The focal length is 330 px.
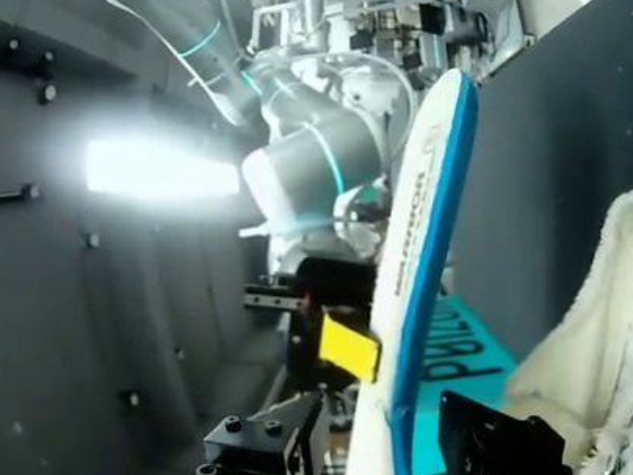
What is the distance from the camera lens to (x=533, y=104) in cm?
26.8

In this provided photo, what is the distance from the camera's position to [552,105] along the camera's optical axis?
233 mm

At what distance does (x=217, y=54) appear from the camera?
54.1 centimetres

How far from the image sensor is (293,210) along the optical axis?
1.236ft

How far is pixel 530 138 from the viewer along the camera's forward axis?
0.29 metres

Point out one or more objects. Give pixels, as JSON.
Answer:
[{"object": "insole", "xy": [405, 317]}]

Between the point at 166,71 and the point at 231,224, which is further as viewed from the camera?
the point at 231,224

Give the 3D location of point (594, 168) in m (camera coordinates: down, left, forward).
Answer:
(-0.062, -0.205, 0.183)

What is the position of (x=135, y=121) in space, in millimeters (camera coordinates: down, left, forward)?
(-1065, 1663, 2535)

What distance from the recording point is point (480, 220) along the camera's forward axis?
1.576 ft

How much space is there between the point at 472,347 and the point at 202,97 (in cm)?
403.7

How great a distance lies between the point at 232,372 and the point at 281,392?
791 mm

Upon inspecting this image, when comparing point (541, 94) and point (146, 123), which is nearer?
point (541, 94)

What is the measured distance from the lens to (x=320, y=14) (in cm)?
151.7

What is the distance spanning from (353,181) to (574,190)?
243 mm

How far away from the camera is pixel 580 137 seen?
0.20 m

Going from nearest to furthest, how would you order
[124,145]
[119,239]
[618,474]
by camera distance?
[618,474]
[124,145]
[119,239]

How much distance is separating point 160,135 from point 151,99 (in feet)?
1.28
